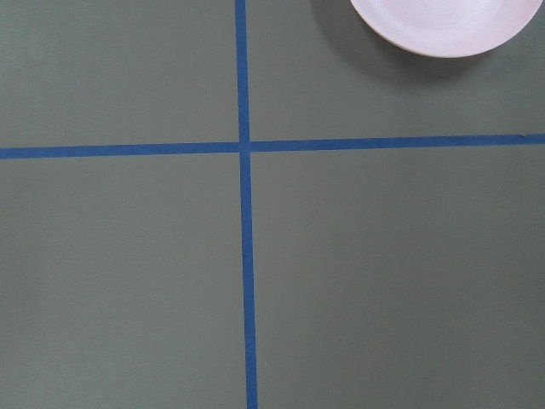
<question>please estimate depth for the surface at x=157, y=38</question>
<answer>around 37.8 centimeters</answer>
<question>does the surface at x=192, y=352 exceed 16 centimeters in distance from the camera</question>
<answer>yes</answer>
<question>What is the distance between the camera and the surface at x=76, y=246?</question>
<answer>around 37.2 centimeters</answer>
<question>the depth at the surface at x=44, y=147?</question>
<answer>around 37.4 centimeters</answer>
